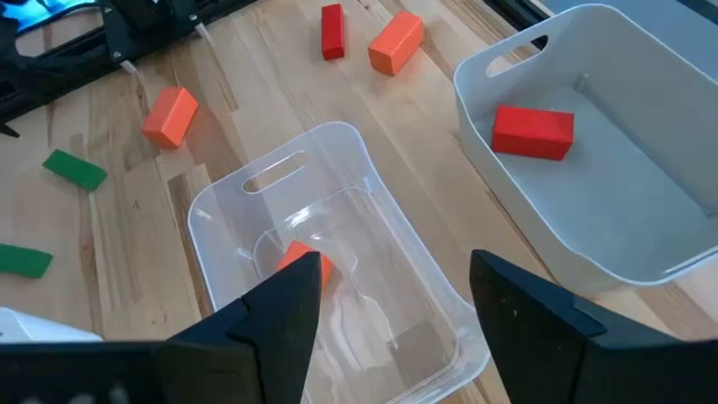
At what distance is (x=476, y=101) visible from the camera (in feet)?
1.045

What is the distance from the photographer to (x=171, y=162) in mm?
391

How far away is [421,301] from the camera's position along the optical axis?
28.6 centimetres

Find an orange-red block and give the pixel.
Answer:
(295,250)

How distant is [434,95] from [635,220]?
20.6cm

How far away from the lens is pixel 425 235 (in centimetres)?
30.8

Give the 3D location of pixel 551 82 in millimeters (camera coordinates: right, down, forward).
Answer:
(171, -111, 334)

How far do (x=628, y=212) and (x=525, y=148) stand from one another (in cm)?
9.3

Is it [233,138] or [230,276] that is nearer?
[230,276]

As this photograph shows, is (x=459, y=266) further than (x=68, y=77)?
No

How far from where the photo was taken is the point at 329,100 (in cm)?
39.2

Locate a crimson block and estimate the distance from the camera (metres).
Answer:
(534, 128), 0.295 metres

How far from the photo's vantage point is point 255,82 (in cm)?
42.3

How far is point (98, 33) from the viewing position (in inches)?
19.08

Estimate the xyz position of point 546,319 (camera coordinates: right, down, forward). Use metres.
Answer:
(0.035, 0.022, 0.069)

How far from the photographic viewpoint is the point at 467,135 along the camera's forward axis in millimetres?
299

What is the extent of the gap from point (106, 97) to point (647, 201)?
595mm

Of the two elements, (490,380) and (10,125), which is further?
(10,125)

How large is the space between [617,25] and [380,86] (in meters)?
0.209
